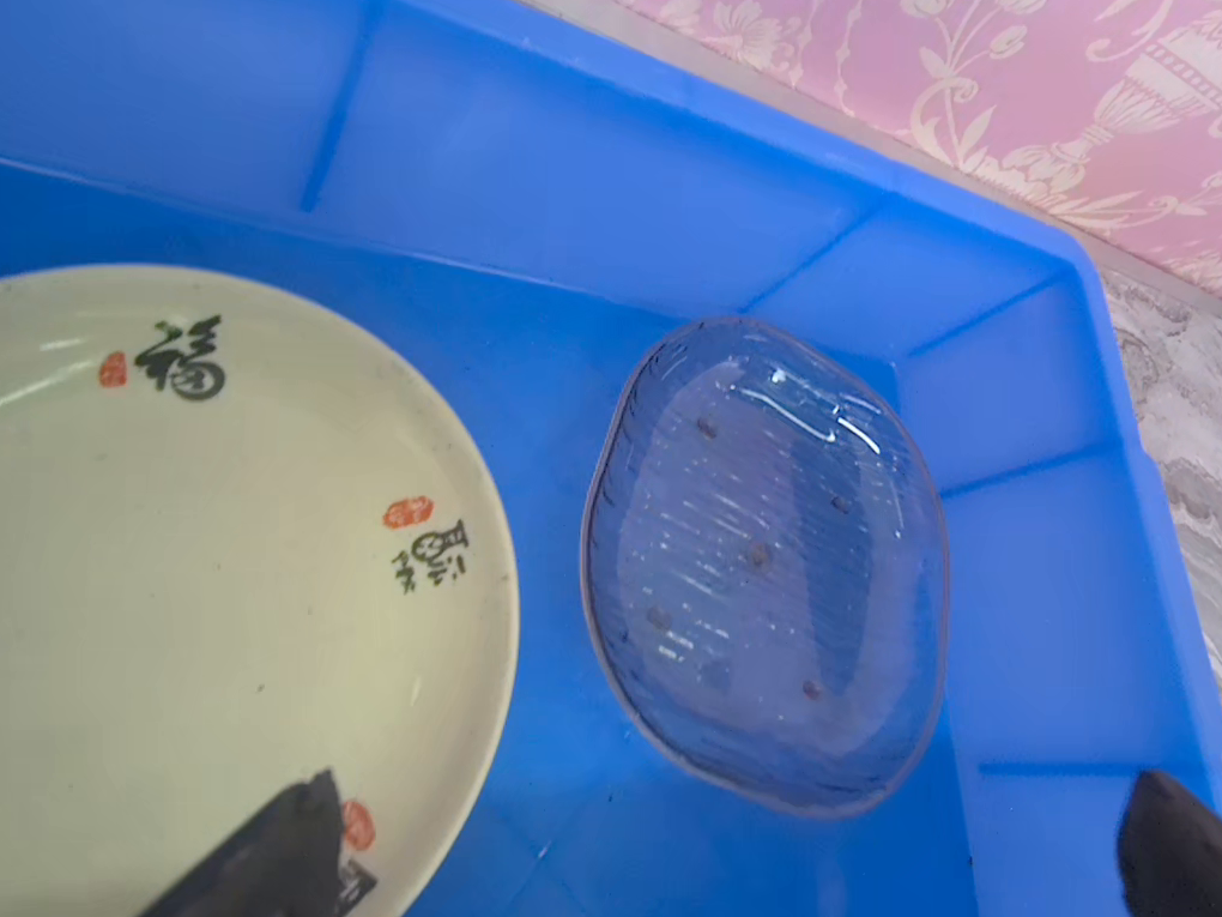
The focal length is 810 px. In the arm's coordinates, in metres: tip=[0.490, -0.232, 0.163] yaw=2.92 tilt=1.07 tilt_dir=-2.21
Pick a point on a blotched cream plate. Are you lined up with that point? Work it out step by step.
Blotched cream plate: at (80, 562)
Going straight down, the gripper lands at: (409, 800)
Error right in the picture ~ -0.073 m
Error up in the picture ~ 0.043 m
Picture right, in the arm's axes = (cos(yaw), sin(yaw)) = (cos(2.92), sin(2.92)) = (-0.976, 0.220)
Picture up, in the arm's axes = (-sin(yaw), cos(yaw)) = (-0.220, -0.976)
Move = error right * picture right + error up * picture up = -0.073 * (-0.976, 0.220) + 0.043 * (-0.220, -0.976) = (0.062, -0.058) m
New position = tip + move = (0.490, -0.232) + (0.062, -0.058) = (0.552, -0.290) m
Length of the move = sqrt(0.062**2 + (-0.058)**2) = 0.085 m
Lined up (within 0.02 m)? 0.085 >= 0.02, so no
